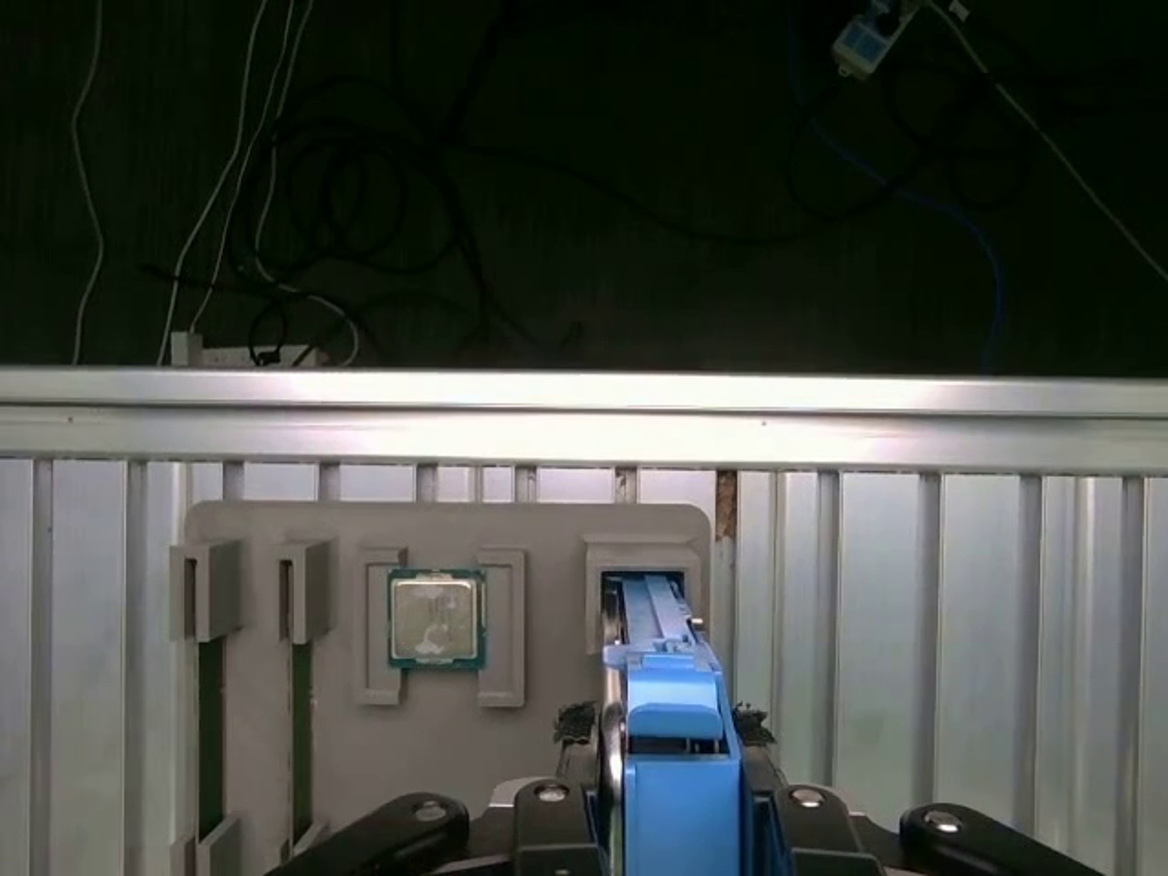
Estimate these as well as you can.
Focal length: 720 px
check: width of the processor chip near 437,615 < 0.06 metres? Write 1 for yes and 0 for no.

1

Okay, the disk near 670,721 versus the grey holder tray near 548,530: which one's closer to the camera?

disk

